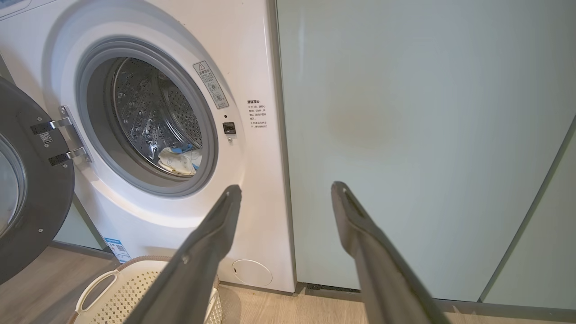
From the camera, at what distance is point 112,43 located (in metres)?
0.358

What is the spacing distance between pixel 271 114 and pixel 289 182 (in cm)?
13.4

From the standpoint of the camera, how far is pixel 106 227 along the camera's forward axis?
2.018ft

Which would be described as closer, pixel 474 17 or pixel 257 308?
pixel 474 17

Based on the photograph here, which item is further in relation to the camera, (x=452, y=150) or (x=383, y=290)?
(x=452, y=150)

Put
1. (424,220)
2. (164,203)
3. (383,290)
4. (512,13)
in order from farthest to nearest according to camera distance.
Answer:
(164,203) > (424,220) > (512,13) > (383,290)

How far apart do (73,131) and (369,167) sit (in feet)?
2.039

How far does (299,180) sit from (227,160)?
0.475ft

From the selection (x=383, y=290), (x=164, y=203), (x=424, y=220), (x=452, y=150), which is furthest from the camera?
(x=164, y=203)

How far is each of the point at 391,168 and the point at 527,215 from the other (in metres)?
0.256

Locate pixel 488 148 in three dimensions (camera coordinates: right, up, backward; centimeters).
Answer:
(30.1, 2.0, -31.9)

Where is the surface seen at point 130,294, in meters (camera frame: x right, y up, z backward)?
(-0.402, -0.341, -0.551)

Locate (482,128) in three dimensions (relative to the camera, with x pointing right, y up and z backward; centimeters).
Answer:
(28.2, 4.9, -30.7)

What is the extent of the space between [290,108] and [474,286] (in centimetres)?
53.6

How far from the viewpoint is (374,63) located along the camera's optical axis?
292 mm

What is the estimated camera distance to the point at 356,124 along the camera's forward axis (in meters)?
0.335

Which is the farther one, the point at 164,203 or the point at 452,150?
the point at 164,203

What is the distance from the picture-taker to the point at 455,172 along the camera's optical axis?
0.344 m

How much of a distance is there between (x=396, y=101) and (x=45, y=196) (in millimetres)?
690

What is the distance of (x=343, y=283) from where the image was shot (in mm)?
510

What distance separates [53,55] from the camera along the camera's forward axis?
0.382 m

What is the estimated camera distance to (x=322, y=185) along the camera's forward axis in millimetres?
395

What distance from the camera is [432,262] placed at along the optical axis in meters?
0.437
